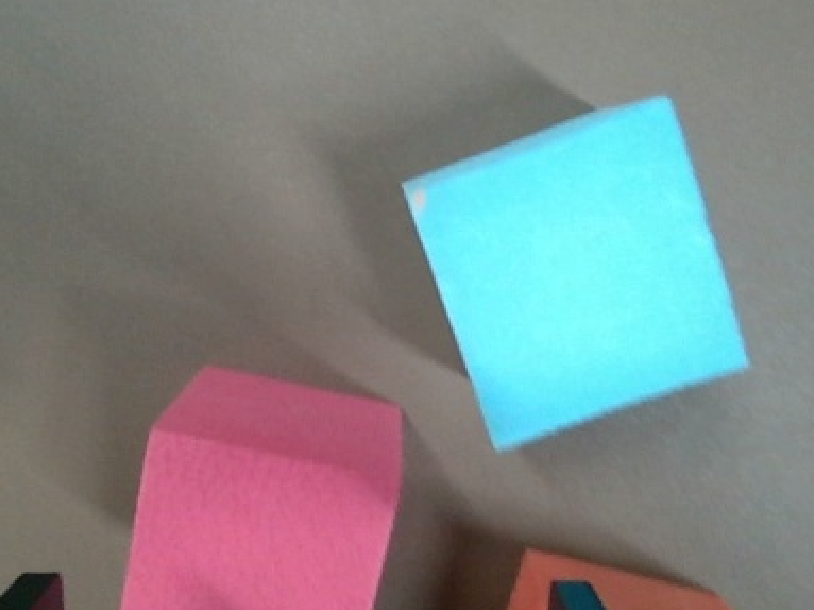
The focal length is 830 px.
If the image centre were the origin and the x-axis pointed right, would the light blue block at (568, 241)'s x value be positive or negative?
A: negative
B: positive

B

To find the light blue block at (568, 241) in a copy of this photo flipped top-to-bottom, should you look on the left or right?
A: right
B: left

A

